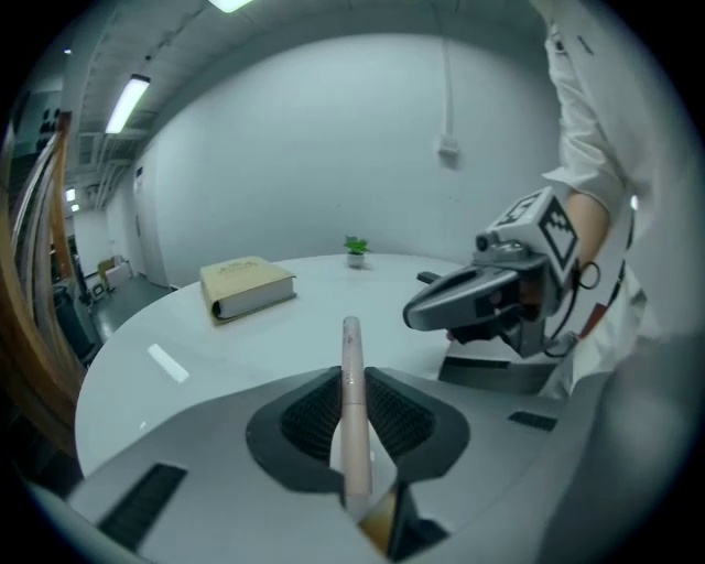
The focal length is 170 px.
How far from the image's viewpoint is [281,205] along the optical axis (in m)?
0.942

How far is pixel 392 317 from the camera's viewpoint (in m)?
0.300

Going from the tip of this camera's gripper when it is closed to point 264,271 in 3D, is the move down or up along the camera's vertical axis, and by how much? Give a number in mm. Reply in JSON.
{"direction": "up", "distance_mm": 80}

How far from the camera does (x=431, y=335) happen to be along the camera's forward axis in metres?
0.254

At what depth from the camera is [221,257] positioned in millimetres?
1229

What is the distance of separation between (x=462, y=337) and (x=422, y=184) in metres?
0.836

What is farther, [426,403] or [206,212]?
[206,212]

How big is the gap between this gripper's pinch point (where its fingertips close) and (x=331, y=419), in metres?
0.043

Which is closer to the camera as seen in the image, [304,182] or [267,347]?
[267,347]

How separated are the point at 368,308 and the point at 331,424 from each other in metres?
0.249

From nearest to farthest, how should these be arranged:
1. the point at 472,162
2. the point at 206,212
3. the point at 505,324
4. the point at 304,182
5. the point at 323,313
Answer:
the point at 505,324, the point at 323,313, the point at 472,162, the point at 304,182, the point at 206,212

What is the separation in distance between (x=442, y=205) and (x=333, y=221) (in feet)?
1.944

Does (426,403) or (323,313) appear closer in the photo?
(426,403)

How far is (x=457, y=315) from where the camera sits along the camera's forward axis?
0.125 metres

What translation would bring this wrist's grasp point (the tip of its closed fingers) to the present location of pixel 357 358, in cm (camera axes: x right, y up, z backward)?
(-0.3, -0.4, -1.2)

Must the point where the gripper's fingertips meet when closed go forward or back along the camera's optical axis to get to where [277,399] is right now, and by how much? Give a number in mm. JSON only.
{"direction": "back", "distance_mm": 50}

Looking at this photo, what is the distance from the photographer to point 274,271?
0.339 m

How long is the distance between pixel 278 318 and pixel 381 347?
178 mm

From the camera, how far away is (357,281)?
45.4 cm

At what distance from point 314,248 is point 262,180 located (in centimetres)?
58.4

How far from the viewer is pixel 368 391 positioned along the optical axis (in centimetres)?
10.1

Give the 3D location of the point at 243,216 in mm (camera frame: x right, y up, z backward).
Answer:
(-773, 487, -1035)

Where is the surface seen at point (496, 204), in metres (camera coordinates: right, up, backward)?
(0.763, 0.419, -0.663)

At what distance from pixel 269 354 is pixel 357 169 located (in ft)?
3.006

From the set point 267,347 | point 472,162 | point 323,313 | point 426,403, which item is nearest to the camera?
point 426,403

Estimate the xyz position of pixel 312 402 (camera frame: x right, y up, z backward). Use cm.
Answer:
(-1.9, -5.7, -6.9)

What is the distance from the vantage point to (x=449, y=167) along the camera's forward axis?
665 mm
